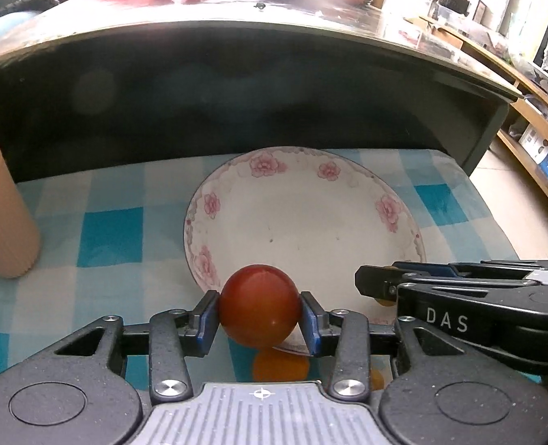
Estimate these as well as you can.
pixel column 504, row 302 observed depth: 7.8 cm.
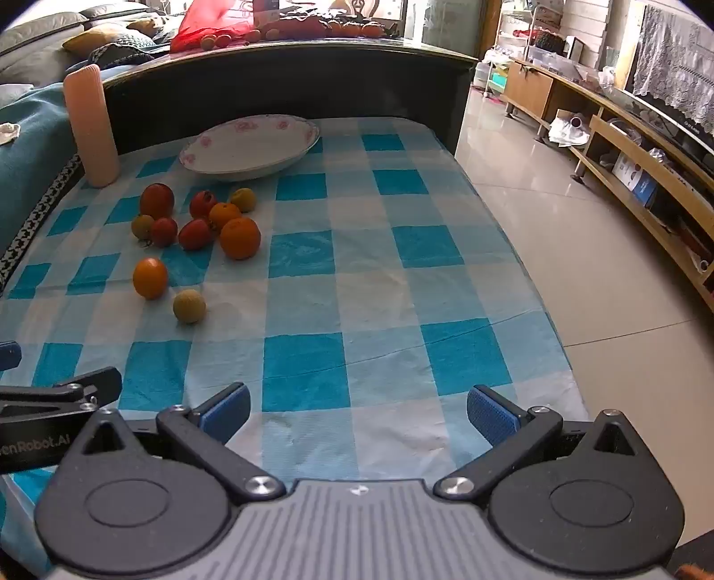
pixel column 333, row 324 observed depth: 23.5 cm.
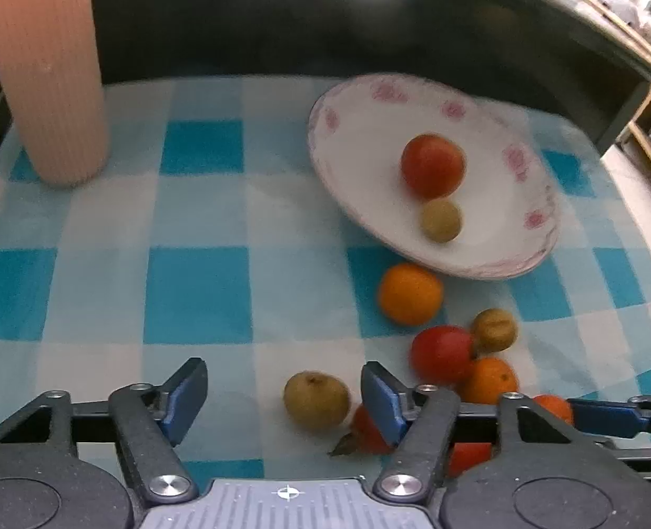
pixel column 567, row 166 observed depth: 33.0 cm.
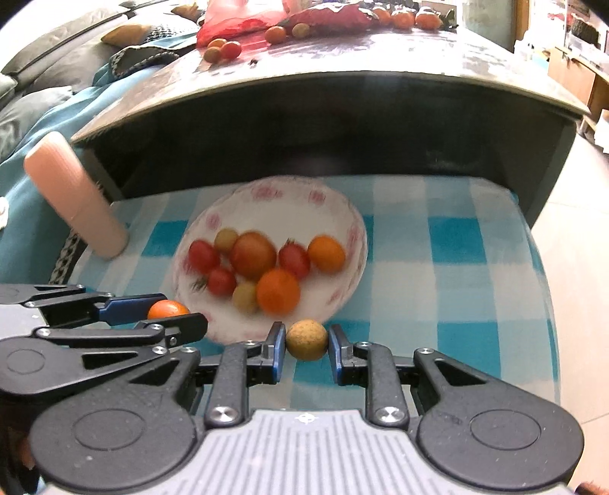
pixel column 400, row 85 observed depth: 19.7 cm.
